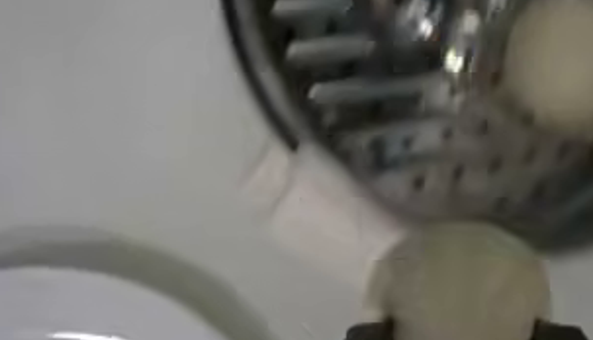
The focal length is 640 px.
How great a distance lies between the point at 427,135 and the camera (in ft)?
1.17

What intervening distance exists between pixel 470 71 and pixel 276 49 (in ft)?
0.36

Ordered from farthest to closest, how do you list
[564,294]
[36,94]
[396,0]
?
[564,294] → [36,94] → [396,0]

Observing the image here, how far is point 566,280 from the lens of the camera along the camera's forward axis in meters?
0.54

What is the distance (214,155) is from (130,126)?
0.06 meters

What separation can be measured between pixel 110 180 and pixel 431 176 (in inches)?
9.21

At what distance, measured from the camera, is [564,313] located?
53.5 centimetres

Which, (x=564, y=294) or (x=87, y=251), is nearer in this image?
(x=87, y=251)

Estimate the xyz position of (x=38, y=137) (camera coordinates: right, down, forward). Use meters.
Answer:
(-0.167, -0.021, 0.471)

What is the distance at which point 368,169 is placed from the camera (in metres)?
0.35

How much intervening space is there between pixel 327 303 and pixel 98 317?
160mm

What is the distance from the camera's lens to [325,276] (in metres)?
0.50

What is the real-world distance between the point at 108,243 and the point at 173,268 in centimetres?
4.6

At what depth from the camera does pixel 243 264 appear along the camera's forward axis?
49.4cm

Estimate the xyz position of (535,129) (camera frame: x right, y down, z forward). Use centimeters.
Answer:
(14.2, -2.4, 36.4)

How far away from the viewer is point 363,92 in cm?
35.1

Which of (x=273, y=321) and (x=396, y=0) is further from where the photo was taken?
(x=273, y=321)

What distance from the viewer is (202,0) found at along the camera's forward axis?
0.48 m

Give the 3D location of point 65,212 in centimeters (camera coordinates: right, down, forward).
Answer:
(-15.2, 2.9, 47.4)

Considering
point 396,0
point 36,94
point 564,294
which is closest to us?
point 396,0

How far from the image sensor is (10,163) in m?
0.47

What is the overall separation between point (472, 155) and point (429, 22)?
79 millimetres

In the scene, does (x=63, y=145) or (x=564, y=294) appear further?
(x=564, y=294)
